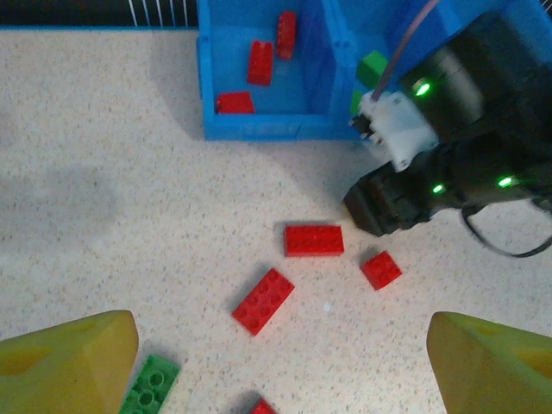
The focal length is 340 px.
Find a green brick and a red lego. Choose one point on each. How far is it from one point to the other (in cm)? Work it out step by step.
Green brick: pixel (147, 397), depth ≈ 28.7 cm
Red lego: pixel (267, 297), depth ≈ 33.6 cm
Gap across the image ≈ 12.7 cm
Depth gap = 33.6 − 28.7 = 4.9 cm
Straight-line distance = √(gap across the image² + depth gap²) = √(12.7² + 4.9²) = 13.6 cm
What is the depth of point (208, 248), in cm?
36.6
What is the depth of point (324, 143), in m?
0.44
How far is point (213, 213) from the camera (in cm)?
38.3
